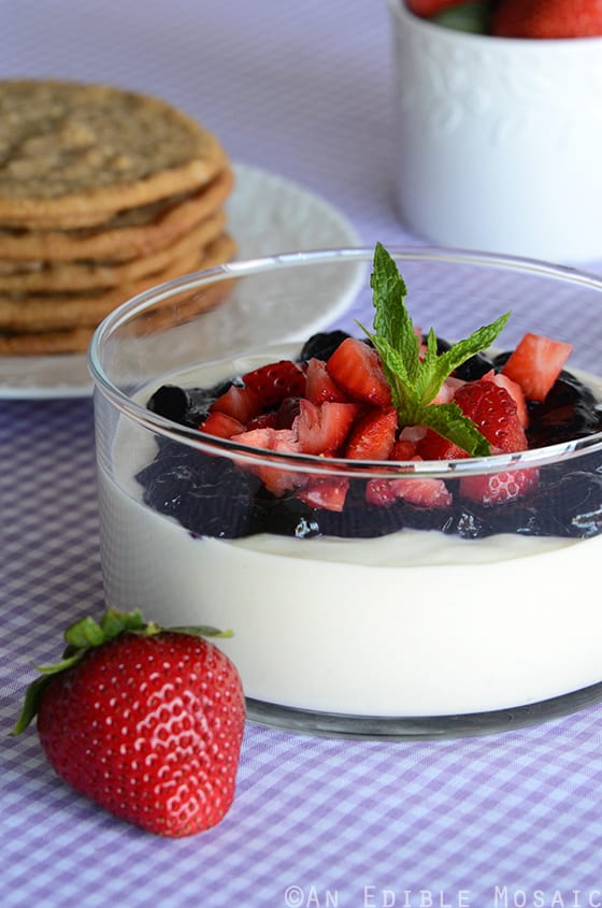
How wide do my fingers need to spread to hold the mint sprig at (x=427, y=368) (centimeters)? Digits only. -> 2.8
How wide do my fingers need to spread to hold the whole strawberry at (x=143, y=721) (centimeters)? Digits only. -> 3.7
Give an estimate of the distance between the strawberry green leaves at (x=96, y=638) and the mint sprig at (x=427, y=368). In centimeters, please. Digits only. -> 8.8
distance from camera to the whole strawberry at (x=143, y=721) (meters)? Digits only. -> 0.402
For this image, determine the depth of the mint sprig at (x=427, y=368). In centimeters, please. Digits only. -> 44.4
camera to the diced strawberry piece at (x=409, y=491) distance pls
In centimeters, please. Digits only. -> 41.5
